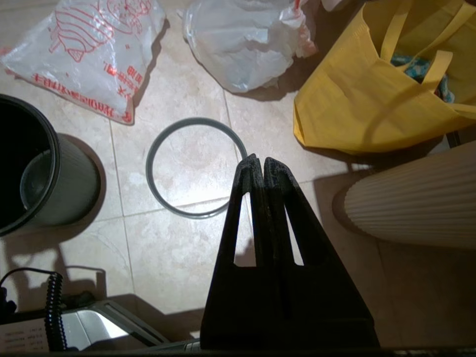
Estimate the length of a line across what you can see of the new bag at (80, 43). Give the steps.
True span ≈ 28.1 cm
Edge pixels: (32, 28), (149, 65)
Apparent span = √((149 - 32)² + (65 - 28)²) = 123 px
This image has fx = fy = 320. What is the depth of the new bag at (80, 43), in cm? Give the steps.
Distance from the camera = focal length · true span / apparent span = 320 · 28.1 / 123 = 73.1 cm
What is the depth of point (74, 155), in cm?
64.8
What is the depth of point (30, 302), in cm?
74.7
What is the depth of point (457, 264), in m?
0.809
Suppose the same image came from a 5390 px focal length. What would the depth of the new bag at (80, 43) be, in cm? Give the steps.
Distance from the camera = focal length · true span / apparent span = 5390 · 28.1 / 123 = 1231.4 cm
